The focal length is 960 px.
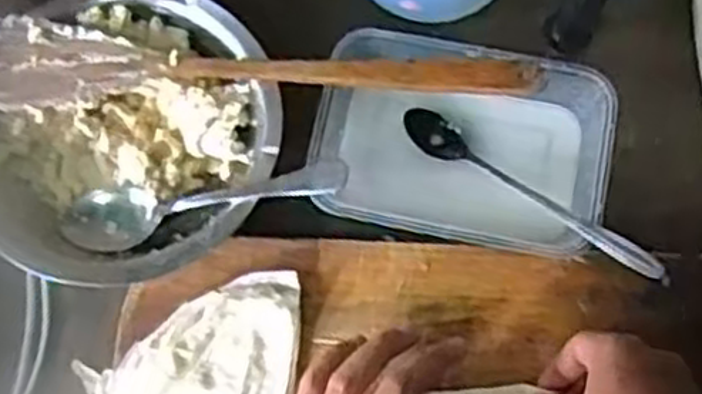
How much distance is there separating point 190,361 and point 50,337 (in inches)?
3.63

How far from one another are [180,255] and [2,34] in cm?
17.4

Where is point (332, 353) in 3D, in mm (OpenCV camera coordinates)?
(-10, 84, 517)

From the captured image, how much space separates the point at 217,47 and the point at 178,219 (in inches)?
4.26

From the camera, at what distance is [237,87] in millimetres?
574

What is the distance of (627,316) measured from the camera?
54.6 cm

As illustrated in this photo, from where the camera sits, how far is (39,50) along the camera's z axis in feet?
1.85

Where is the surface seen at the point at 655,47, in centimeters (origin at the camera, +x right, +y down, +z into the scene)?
(19.9, -9.8, 62.2)

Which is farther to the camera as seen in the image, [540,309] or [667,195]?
[667,195]

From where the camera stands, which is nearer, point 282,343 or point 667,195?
point 282,343

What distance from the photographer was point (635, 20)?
62.4cm

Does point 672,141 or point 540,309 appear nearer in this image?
point 540,309

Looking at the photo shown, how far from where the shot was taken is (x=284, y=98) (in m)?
0.56

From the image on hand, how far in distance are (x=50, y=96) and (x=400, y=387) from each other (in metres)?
0.27

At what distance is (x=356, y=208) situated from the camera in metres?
0.56

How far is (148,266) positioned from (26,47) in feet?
0.49

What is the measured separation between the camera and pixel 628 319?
54.6 cm

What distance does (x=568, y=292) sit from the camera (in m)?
0.55

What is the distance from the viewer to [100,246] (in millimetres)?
563

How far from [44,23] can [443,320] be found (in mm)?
292

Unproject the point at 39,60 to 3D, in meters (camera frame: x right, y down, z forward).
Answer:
(-0.182, -0.080, 0.562)
